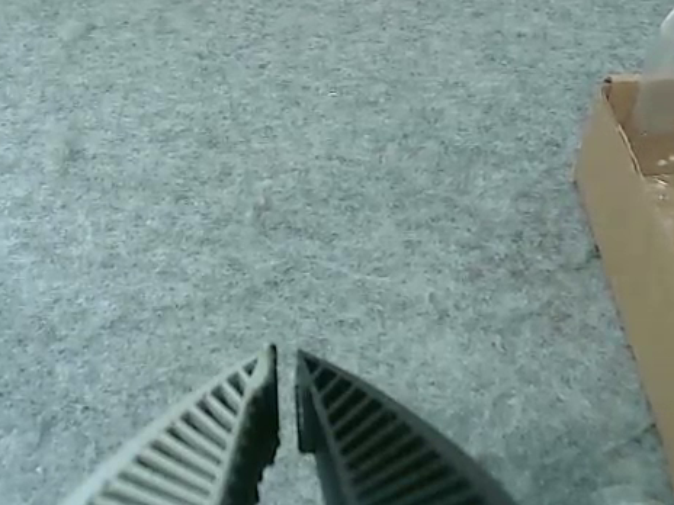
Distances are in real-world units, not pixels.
> Straight-line distance, point (x=503, y=42) to point (x=269, y=195)?
15.3 centimeters
> How far is point (x=125, y=44) from me, looking through this camera?
34.3 centimeters
> I want to know how far point (x=108, y=501) is from point (x=125, y=44).
30.3 centimeters
> Which is the closer of the two, point (x=89, y=333) or point (x=503, y=42)?
point (x=89, y=333)
> Is point (x=108, y=501) or is point (x=269, y=195) the farther one from the camera?
point (x=269, y=195)
> Let me know the depth of point (x=89, y=132).
30.0 centimeters
